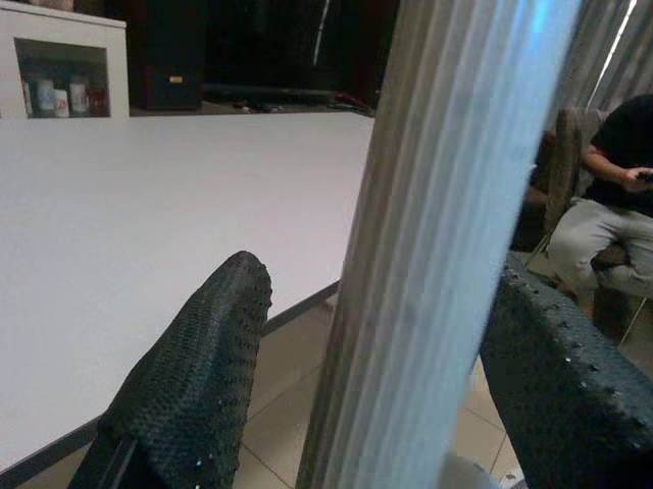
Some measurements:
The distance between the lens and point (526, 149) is 6.1 cm.
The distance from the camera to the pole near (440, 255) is 6.4 cm.
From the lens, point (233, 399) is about 7.1 cm away.
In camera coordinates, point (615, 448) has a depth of 5.4 cm.
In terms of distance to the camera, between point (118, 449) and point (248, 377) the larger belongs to point (248, 377).
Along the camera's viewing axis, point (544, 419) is 6.6 cm out.
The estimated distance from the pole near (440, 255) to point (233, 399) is 4.3 cm.
